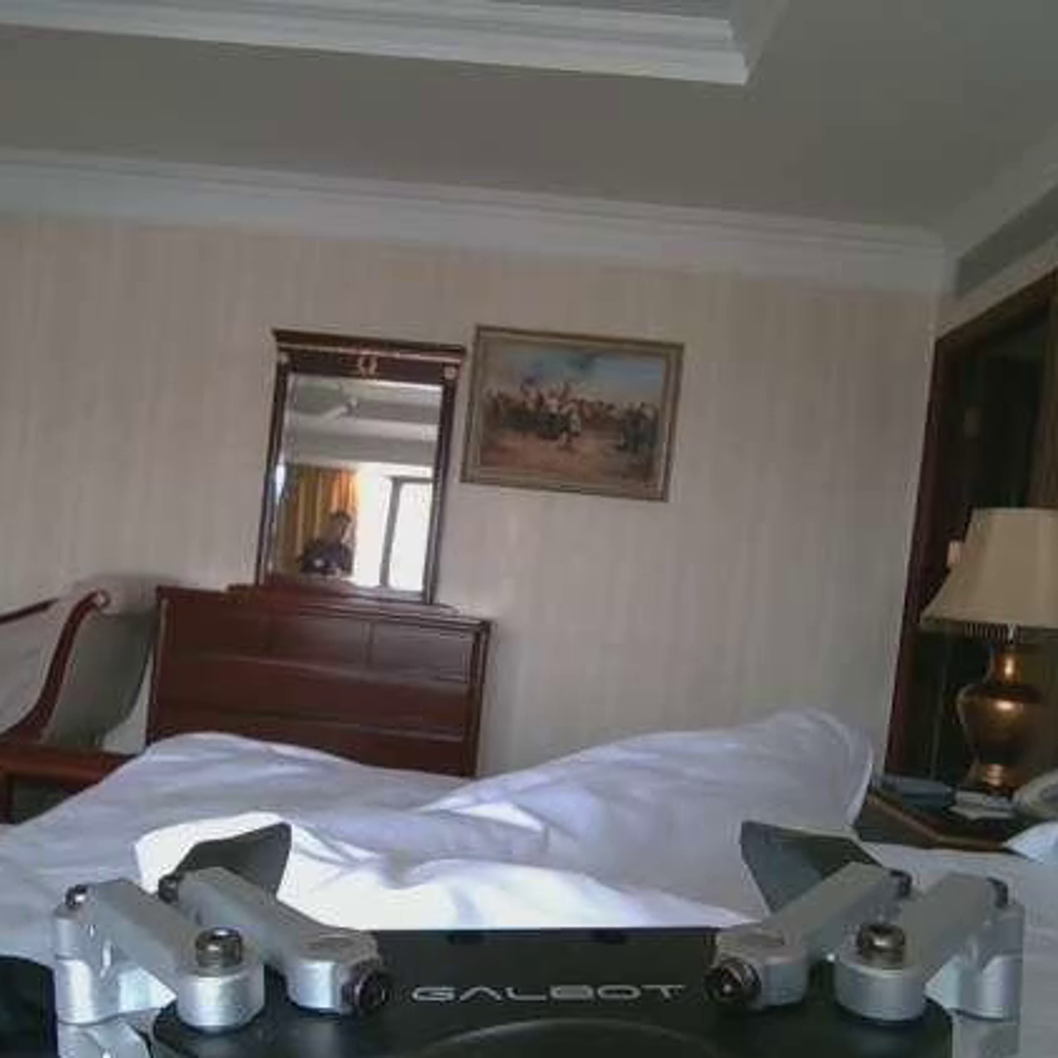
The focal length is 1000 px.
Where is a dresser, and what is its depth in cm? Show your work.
Position in the image: (355, 677)
Opposite edges: (157, 656), (481, 693)
Apparent size = sqrt((481 - 157)^2 + (693 - 656)^2) = 326 px
Physical size ≈ 109.2 cm
Depth = focal length * physical size / apparent size = 1000 * 109.2 / 326 = 335.0 cm
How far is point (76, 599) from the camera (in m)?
3.064
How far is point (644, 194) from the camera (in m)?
3.524
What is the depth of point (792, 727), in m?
1.350
